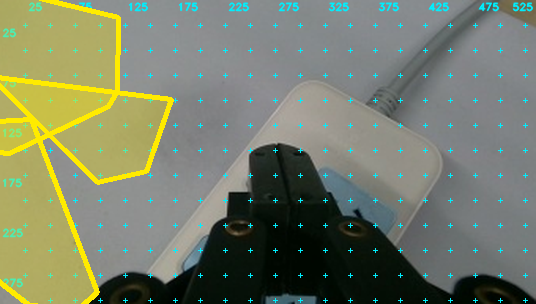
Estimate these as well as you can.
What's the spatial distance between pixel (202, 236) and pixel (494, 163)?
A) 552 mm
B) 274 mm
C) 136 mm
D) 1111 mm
C
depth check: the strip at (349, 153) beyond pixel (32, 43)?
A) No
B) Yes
A
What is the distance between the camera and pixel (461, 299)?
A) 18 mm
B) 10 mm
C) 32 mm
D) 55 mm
D
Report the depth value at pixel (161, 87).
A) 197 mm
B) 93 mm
A
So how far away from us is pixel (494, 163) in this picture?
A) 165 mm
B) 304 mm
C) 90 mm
A
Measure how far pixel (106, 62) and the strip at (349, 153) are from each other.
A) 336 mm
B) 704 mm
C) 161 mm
C
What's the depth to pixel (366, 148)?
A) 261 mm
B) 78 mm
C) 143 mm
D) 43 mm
C
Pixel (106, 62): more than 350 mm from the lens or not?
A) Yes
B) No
B
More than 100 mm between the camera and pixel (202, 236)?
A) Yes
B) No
A
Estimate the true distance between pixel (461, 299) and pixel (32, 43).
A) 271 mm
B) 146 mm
A
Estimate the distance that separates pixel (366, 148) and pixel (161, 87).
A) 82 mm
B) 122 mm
B
